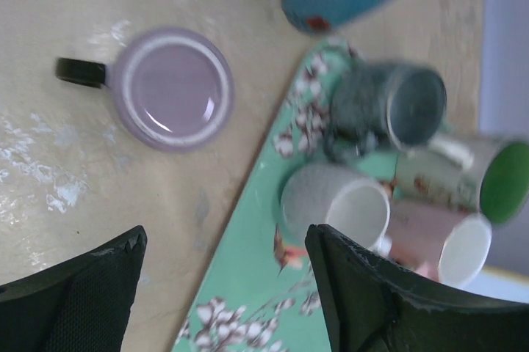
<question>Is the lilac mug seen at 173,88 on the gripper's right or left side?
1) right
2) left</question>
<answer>2) left</answer>
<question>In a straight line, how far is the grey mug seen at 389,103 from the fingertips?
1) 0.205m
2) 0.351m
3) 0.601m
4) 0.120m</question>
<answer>1) 0.205m</answer>
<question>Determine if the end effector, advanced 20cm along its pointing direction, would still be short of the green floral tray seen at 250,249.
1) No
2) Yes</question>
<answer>1) No</answer>
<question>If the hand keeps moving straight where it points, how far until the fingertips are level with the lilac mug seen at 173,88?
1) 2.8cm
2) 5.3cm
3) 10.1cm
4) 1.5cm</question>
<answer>3) 10.1cm</answer>
